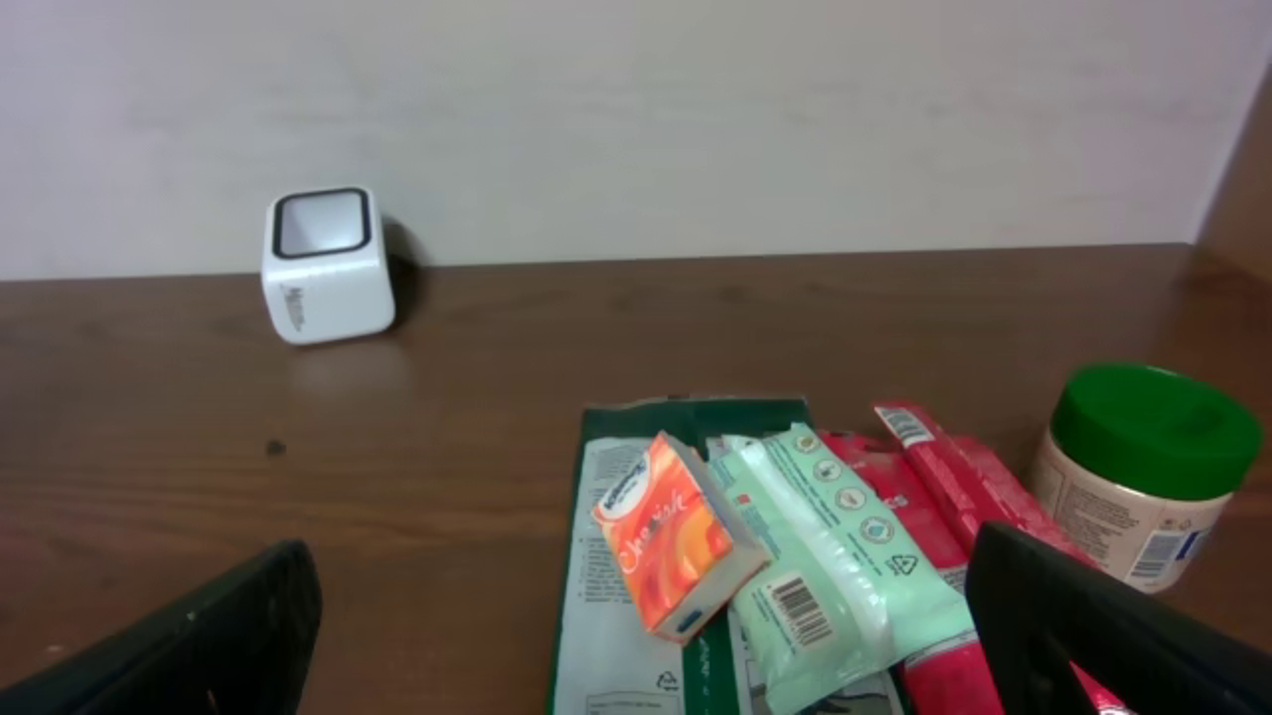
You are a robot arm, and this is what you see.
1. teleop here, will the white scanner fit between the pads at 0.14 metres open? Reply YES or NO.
YES
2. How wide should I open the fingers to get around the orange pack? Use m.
Something like 0.054 metres.
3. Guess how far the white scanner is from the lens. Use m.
It's about 0.465 metres away.
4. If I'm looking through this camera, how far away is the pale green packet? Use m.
About 0.251 metres.
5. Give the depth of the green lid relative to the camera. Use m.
Roughly 0.248 metres from the viewpoint.
